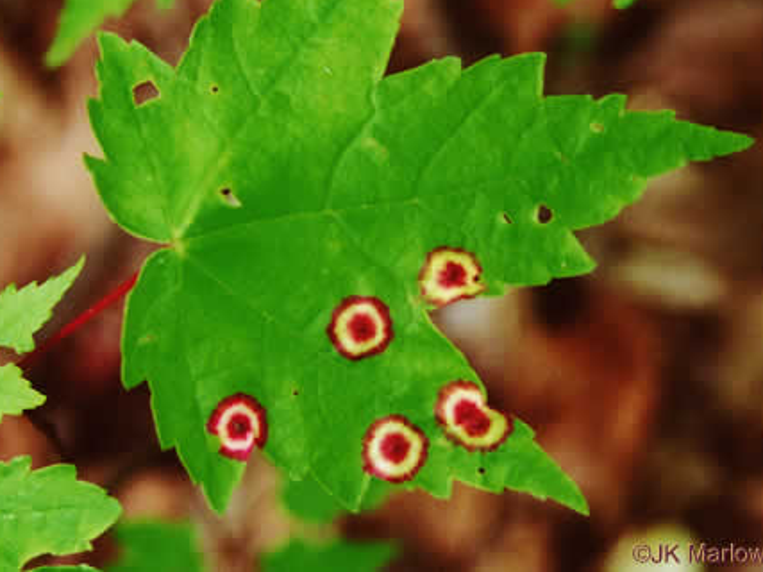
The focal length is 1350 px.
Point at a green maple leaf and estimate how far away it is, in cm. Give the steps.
Pixel: (345, 220)
Endpoints: (125, 328), (747, 140)
Size in the image = √((747 - 125)² + (328 - 140)²) = 650 px
True size ≈ 7.6 cm
Distance from the camera = focal length × true size / size in the image = 1350 × 7.6 / 650 = 15.8 cm
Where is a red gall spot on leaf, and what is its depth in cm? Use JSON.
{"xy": [470, 417], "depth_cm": 15.3}
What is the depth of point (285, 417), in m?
0.159
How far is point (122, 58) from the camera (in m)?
0.164
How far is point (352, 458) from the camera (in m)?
0.157
